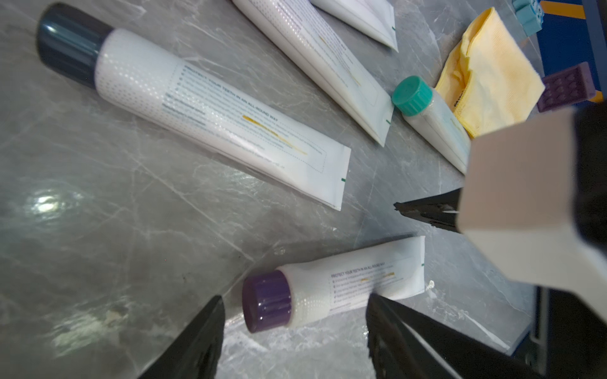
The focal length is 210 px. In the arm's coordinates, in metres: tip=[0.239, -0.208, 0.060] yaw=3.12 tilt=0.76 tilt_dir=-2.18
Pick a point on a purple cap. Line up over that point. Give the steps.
Purple cap: at (268, 301)
Spot straight below the gripper: (276, 289)
Offset right in the picture ≈ -0.004 m
Offset up in the picture ≈ -0.005 m
Picture right, in the arm's axes = (cos(yaw), sin(yaw)) = (cos(3.12), sin(3.12)) = (-1.000, 0.022)
Picture up, in the arm's axes = (-sin(yaw), cos(yaw)) = (-0.022, -1.000)
Move = offset right × picture right + offset up × picture up = -0.004 × (-1.000, 0.022) + (-0.005) × (-0.022, -1.000) = (0.004, 0.005) m
New position = tip + move = (0.239, -0.208) + (0.004, 0.005) = (0.243, -0.203) m
Distance to move = √(0.004² + 0.005²) = 0.006 m
Lined up before the move (within 0.02 m)? 0.006 < 0.02, so yes
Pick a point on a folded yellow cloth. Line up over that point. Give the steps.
Folded yellow cloth: at (486, 75)
Spot straight below the gripper: (276, 289)
Offset right in the picture ≈ 0.289 m
Offset up in the picture ≈ 0.208 m
Picture right, in the arm's axes = (cos(yaw), sin(yaw)) = (cos(3.12), sin(3.12)) = (-1.000, 0.022)
Picture up, in the arm's axes = (-sin(yaw), cos(yaw)) = (-0.022, -1.000)
Move = offset right × picture right + offset up × picture up = 0.289 × (-1.000, 0.022) + 0.208 × (-0.022, -1.000) = (-0.294, -0.202) m
New position = tip + move = (0.239, -0.208) + (-0.294, -0.202) = (-0.055, -0.410) m
Distance to move = √((-0.294)² + (-0.202)²) = 0.357 m
Lined up before the move (within 0.02 m)? 0.357 ≥ 0.02, so no
